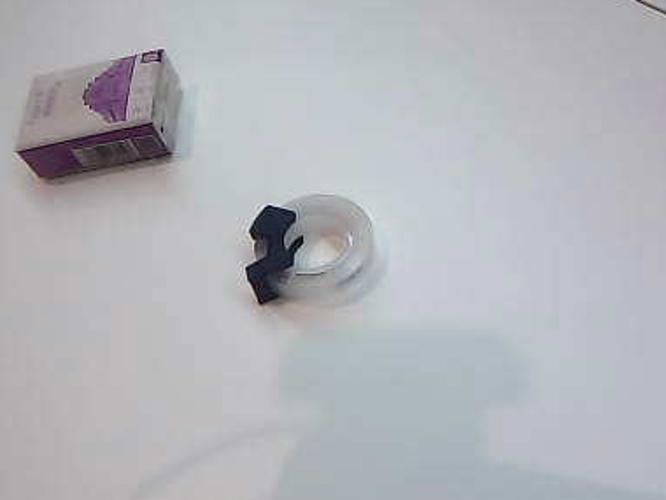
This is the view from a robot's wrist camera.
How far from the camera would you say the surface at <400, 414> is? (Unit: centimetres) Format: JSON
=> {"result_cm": 28.5}
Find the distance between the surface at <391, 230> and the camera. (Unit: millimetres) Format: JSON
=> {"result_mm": 337}
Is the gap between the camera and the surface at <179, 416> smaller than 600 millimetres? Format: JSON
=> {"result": true}
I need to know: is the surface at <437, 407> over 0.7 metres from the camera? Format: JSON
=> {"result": false}
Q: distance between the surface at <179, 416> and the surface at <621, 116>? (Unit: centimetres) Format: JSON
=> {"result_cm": 21.7}
